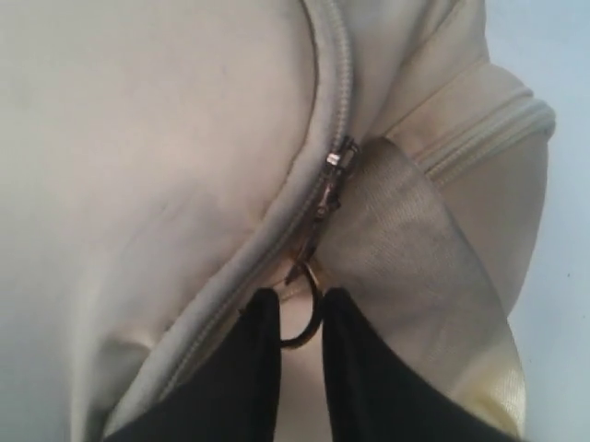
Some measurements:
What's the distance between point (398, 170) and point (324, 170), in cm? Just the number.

2.7

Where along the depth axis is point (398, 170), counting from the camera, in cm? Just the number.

13.2

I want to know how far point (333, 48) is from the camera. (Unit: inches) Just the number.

4.6

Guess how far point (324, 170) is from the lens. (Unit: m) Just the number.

0.116

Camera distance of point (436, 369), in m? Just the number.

0.148

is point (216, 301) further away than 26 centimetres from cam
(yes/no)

no

